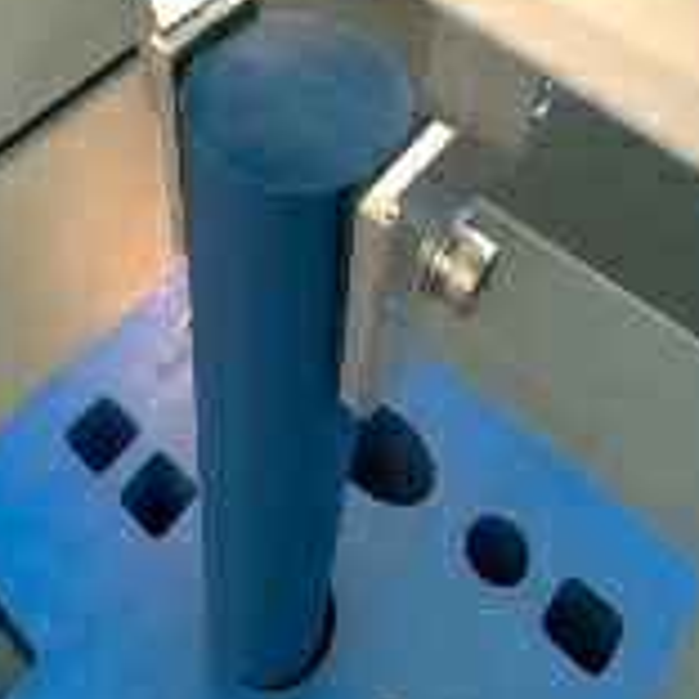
Depth comparison of the spot at x=208, y=136 and the spot at x=123, y=450: the farther is the spot at x=123, y=450.
Of the spot at x=526, y=499 and the spot at x=651, y=176, the more distant from the viewpoint is the spot at x=651, y=176.
The distance from the camera to the spot at x=221, y=159 is 11 cm.
